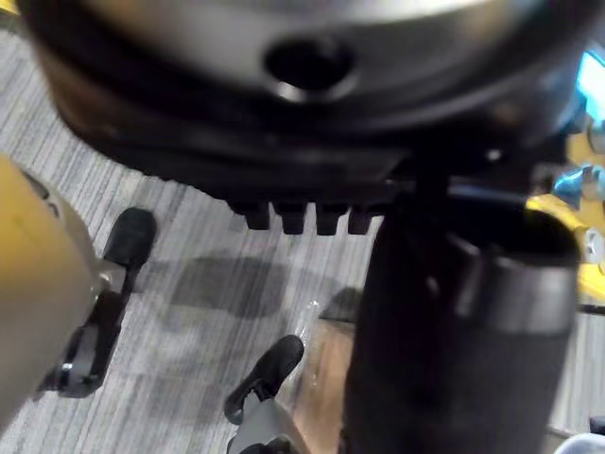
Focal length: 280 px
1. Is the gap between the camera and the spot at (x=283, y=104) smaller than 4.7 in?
Yes
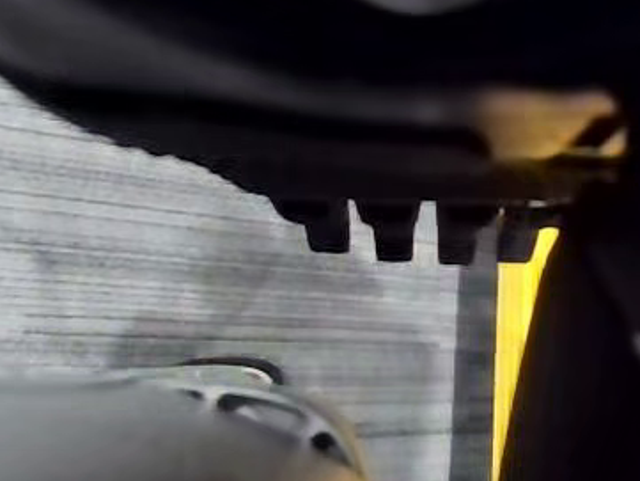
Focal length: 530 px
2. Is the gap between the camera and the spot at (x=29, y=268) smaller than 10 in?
No
